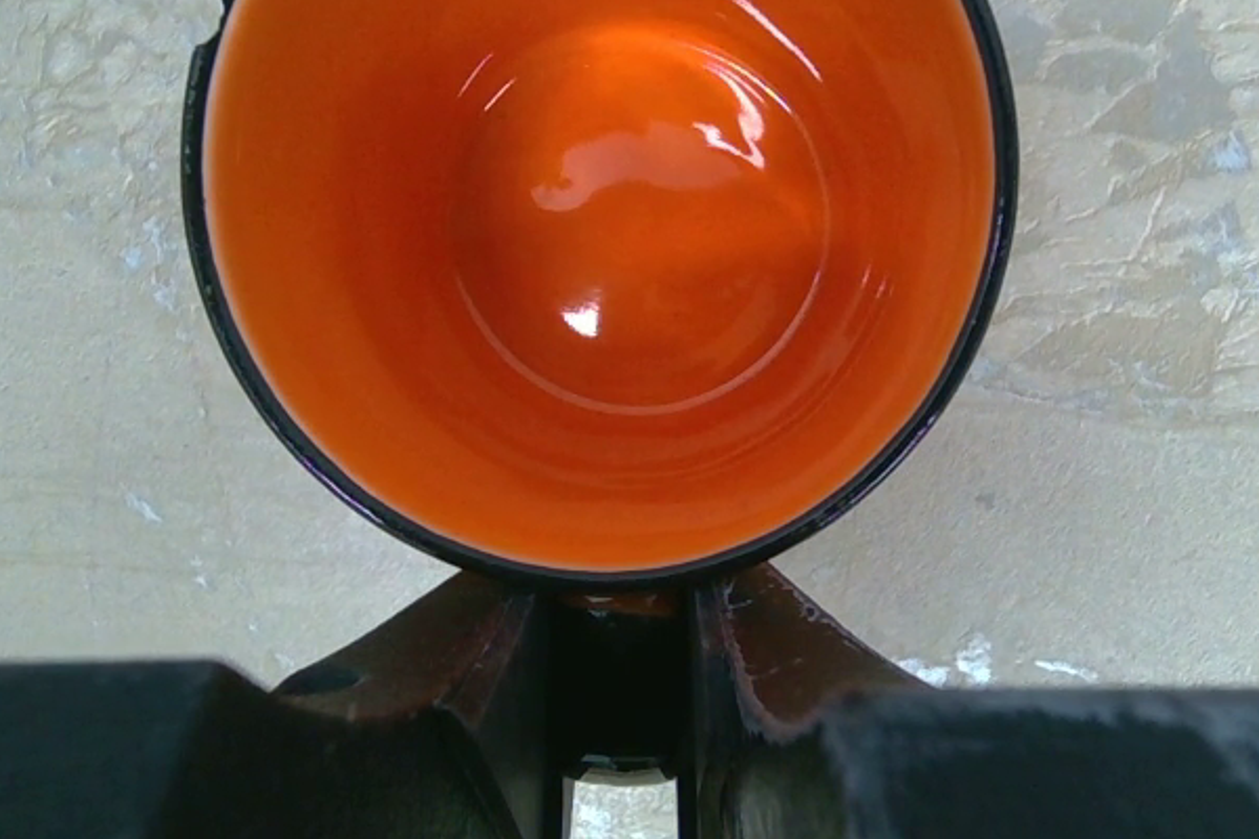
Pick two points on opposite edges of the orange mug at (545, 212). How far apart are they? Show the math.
True span ~ 8.7 cm
Edge pixels: (185, 212), (1012, 212)
Apparent span = 1012 - 185 = 827 px
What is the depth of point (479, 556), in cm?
9.3
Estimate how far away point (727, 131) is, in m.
0.138
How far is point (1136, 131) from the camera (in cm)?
18.5
